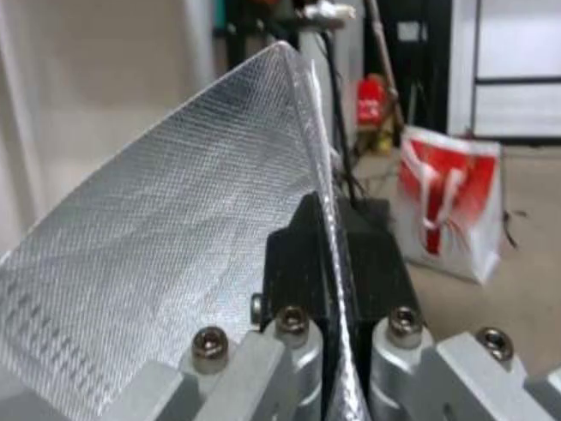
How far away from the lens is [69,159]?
1077 mm

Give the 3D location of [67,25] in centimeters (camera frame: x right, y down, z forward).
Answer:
(-50.1, -32.7, 98.5)

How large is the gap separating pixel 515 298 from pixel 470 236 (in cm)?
16.9

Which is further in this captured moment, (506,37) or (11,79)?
(506,37)

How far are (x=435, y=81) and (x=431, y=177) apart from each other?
5.139ft

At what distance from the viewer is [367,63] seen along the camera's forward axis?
8.920 feet

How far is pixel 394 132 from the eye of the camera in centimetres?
258.4

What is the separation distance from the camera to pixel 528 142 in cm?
258.8

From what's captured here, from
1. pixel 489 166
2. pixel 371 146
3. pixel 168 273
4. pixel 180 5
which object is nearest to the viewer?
pixel 168 273

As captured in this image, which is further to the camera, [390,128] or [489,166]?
[390,128]

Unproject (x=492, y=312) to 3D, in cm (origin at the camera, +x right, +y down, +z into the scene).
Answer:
(55.8, 20.1, 108.2)

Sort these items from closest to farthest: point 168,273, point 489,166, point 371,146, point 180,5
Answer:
point 168,273 < point 180,5 < point 489,166 < point 371,146

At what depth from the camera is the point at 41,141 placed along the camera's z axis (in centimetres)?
109.0

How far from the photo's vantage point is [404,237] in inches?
51.91

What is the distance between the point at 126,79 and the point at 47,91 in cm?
23.5

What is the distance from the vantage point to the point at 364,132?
8.061 ft

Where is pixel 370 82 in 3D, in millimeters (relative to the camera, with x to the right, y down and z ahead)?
(533, -562, 2436)

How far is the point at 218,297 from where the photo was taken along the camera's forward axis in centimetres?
17.4

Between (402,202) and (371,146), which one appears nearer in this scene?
(402,202)

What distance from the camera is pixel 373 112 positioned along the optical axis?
241.2 centimetres

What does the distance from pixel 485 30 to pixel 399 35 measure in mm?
523

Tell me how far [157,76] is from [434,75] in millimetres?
2095

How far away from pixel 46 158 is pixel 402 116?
2125 millimetres
